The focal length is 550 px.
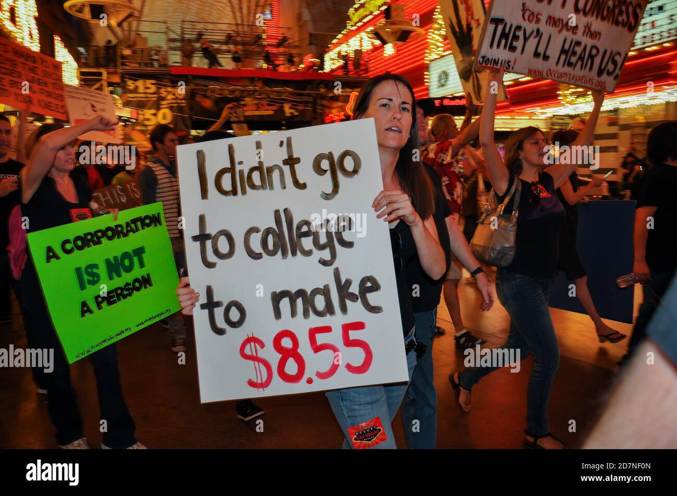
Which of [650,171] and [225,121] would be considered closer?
[650,171]

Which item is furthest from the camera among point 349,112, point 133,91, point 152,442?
point 133,91

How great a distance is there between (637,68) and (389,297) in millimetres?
10042

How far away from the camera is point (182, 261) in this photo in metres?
6.14

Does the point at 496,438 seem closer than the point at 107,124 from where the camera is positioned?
No

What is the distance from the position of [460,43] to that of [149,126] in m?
11.1

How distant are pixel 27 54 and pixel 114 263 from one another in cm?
332

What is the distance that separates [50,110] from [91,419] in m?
3.14

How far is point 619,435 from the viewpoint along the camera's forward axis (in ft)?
3.32

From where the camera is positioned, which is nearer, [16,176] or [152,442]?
[152,442]

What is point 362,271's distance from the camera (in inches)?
83.0

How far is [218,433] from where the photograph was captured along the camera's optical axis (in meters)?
4.15

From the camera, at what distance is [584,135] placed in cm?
403

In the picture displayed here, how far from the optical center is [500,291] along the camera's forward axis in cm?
373

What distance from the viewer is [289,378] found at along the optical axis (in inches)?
83.4

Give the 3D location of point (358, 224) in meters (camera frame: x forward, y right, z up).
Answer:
(2.11, 0.08, 0.09)

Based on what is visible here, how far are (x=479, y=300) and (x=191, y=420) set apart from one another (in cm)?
484

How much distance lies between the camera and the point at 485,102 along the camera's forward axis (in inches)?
141

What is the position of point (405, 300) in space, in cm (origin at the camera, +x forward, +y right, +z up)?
(233, 29, -22)

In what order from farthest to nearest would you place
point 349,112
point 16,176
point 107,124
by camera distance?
point 16,176, point 107,124, point 349,112

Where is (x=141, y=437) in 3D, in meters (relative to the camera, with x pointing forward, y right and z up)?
(4.02, -1.44, -1.39)

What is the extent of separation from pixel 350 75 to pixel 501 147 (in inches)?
330

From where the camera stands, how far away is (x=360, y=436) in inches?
84.5
